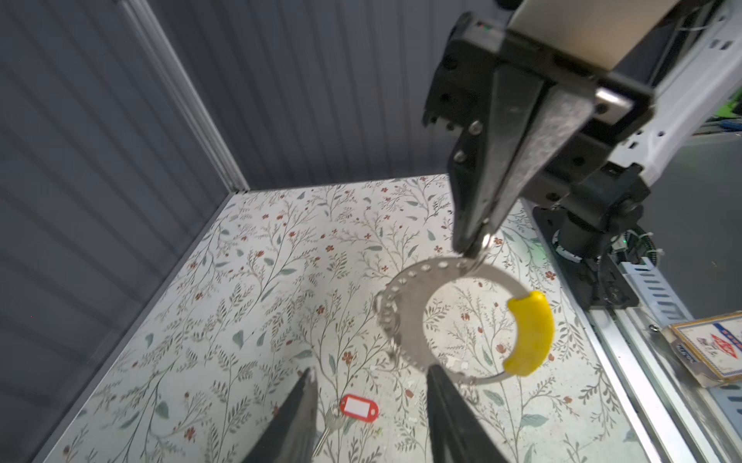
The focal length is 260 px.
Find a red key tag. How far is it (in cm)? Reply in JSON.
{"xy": [356, 407], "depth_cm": 32.1}
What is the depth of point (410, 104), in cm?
59.1
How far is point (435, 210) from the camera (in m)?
0.55
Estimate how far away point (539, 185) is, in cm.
16.0
